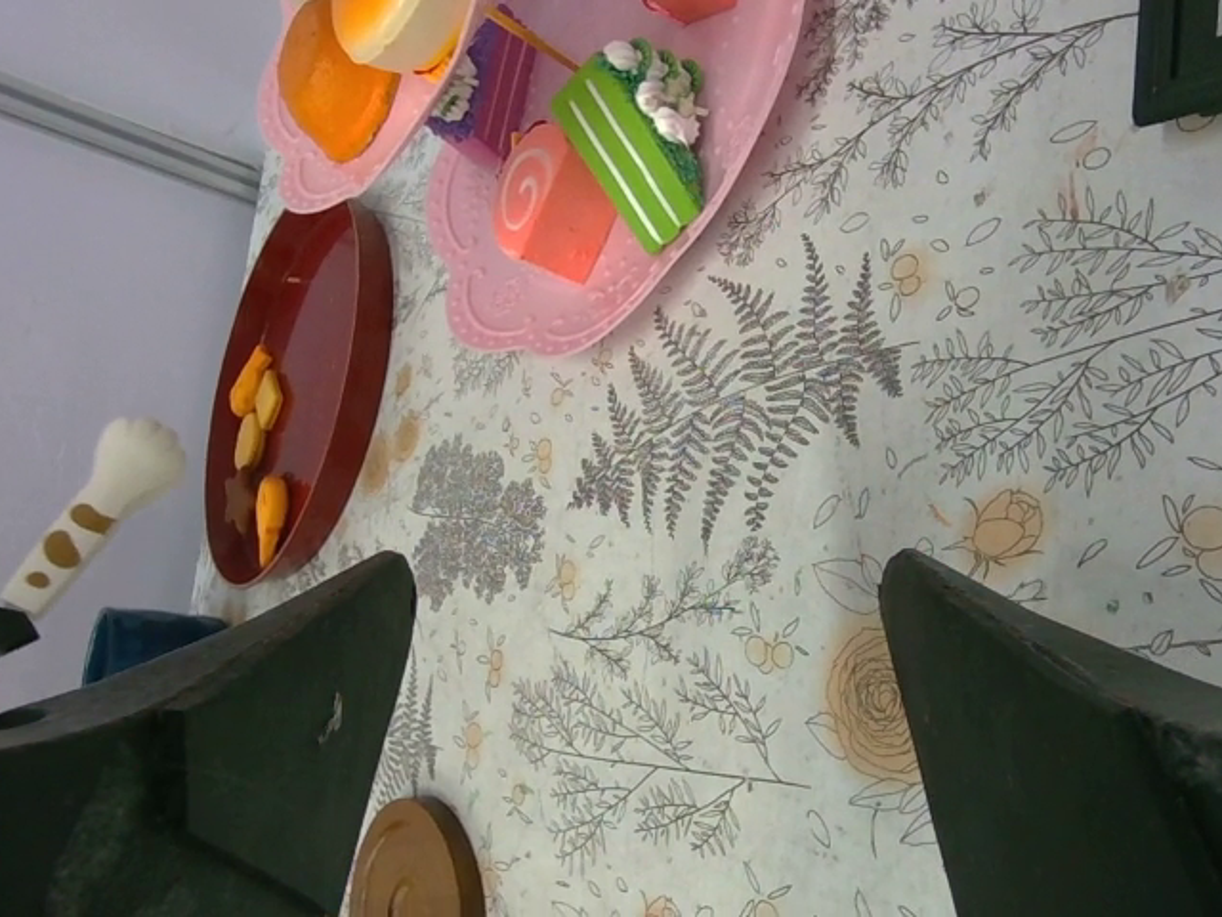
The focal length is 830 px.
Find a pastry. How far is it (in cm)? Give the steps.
Pixel: (629, 115)
Endpoints: (595, 174), (695, 105)
Span in the image = √((695 − 595)² + (174 − 105)²) = 121 px
Actual span ≈ 4.5 cm
Distance from the camera = focal length × actual span ÷ span in the image = 830 × 4.5 ÷ 121 = 30.9 cm
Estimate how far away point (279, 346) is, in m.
0.680
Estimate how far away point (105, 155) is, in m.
0.789
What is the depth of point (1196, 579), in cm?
17.6
